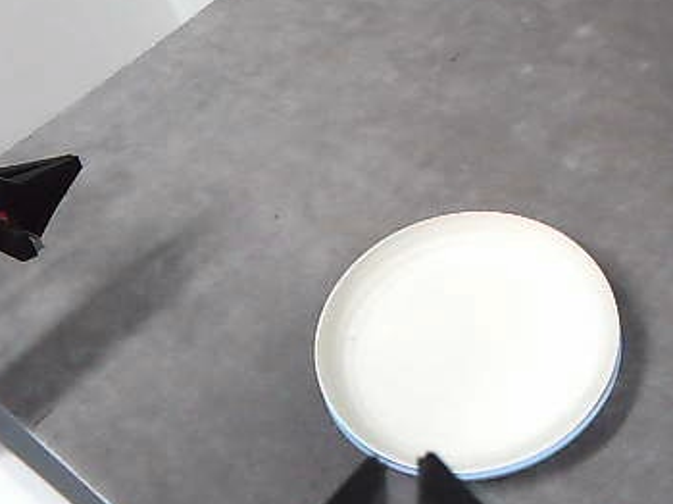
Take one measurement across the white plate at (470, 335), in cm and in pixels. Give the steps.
Physical size ≈ 20.2 cm
Edge pixels: (316, 345), (620, 345)
Apparent size = 620 - 316 = 304 px
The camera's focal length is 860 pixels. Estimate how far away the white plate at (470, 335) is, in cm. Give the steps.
Distance = focal length · physical size / apparent size = 860 · 20.2 / 304 = 57.1 cm
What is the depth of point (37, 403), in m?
0.645
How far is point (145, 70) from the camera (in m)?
0.914
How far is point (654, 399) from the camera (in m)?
0.537
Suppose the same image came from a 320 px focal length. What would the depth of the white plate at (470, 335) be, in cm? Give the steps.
Distance = focal length · physical size / apparent size = 320 · 20.2 / 304 = 21.3 cm
